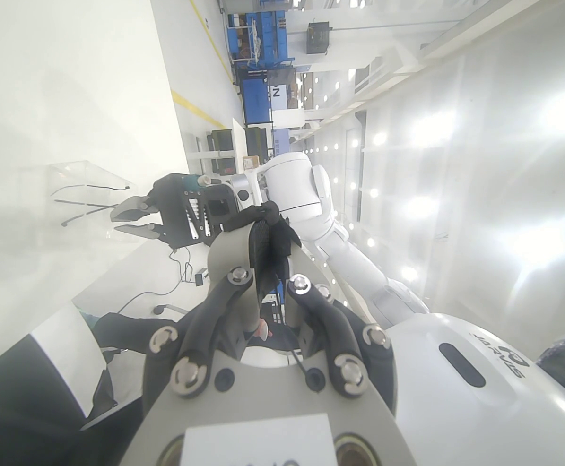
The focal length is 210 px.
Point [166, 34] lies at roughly 198 cm from the camera.
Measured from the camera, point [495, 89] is 354 cm away.
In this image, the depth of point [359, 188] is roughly 598 cm.
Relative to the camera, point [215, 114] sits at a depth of 345 cm.
